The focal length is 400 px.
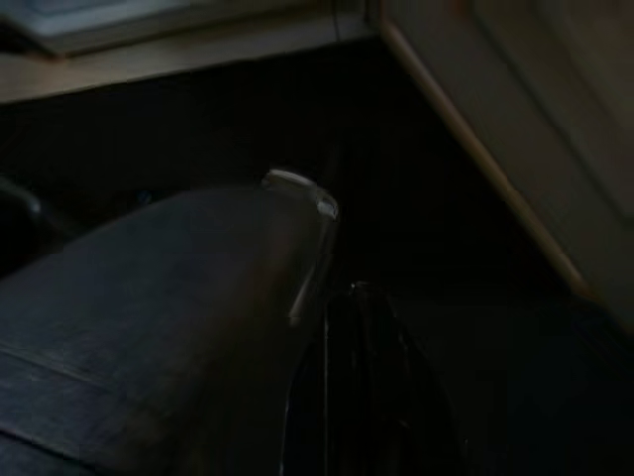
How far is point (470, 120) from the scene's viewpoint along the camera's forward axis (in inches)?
23.91

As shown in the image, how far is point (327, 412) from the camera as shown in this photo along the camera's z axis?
0.220 ft

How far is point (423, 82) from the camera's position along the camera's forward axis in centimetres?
66.6

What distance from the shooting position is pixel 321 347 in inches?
3.11

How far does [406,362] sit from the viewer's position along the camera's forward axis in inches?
2.94

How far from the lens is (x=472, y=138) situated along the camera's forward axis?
0.639 meters

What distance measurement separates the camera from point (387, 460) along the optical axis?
0.204 ft
